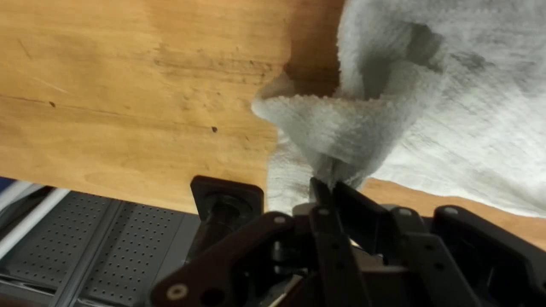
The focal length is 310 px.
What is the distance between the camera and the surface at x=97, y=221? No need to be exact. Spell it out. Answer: One hundred four centimetres.
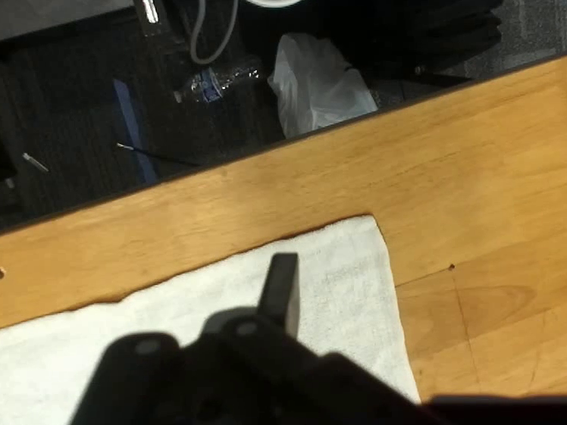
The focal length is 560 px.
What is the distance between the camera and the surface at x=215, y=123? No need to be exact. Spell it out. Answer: One hundred twenty-four centimetres.
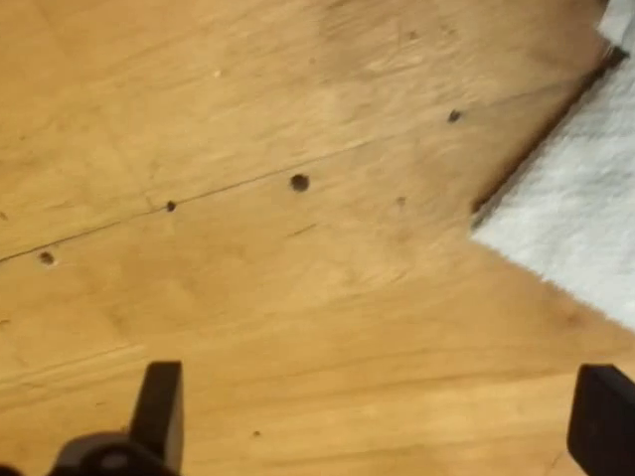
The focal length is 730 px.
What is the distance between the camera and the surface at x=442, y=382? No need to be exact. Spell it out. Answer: Forty-one centimetres.
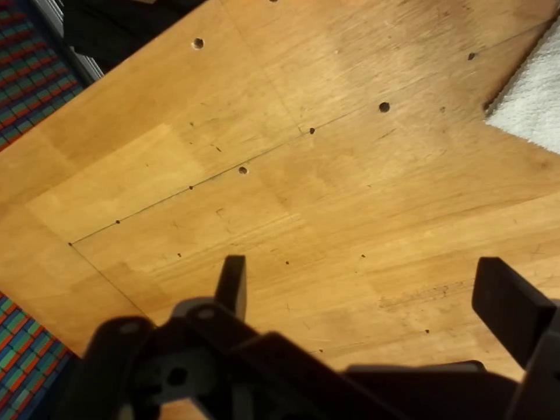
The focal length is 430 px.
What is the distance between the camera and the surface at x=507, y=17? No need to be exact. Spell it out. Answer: Thirty-two centimetres.
